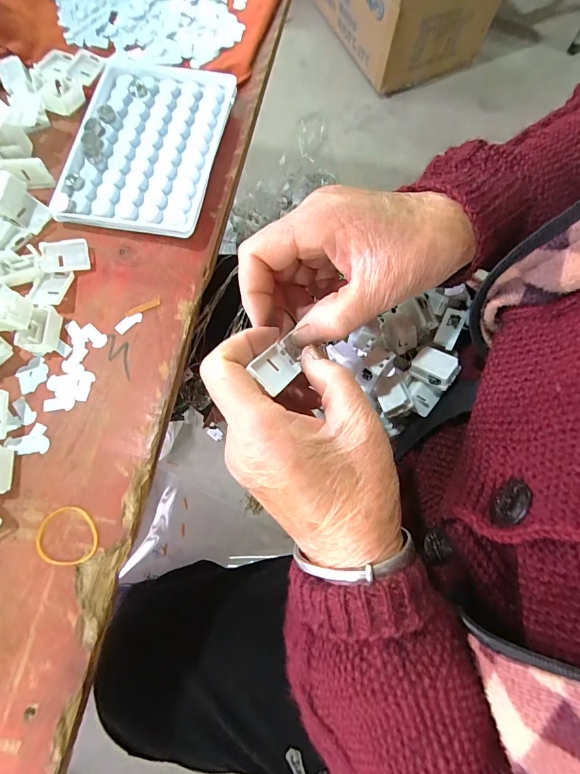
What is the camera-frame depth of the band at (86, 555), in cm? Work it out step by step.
Edges: (36, 536), (99, 536)
Physical size across the view ≈ 3.3 cm
Size in pixels = 99 - 36 = 63 px
Focal length ≈ 380 px
Distance from the camera = focal length * physical size / size in pixels = 380 * 3.3 / 63 = 19.9 cm
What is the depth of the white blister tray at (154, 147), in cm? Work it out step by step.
Edges: (167, 66), (116, 230)
Physical size across the view ≈ 11.6 cm
Size in pixels = sqrt((167 - 116)^2 + (230 - 66)^2) = 172 px
Distance from the camera = focal length * physical size / size in pixels = 380 * 11.6 / 172 = 25.6 cm
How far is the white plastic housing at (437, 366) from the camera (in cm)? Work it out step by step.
Edges: (412, 359), (455, 378)
Physical size across the view ≈ 3.0 cm
Size in pixels = sqrt((455 - 412)^2 + (378 - 359)^2) = 47 px
Distance from the camera = focal length * physical size / size in pixels = 380 * 3.0 / 47 = 24.3 cm
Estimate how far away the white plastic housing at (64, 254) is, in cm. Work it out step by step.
Edges: (40, 261), (90, 256)
Physical size across the view ≈ 3.1 cm
Size in pixels = sqrt((90 - 40)^2 + (261 - 256)^2) = 50 px
Distance from the camera = focal length * physical size / size in pixels = 380 * 3.1 / 50 = 23.6 cm
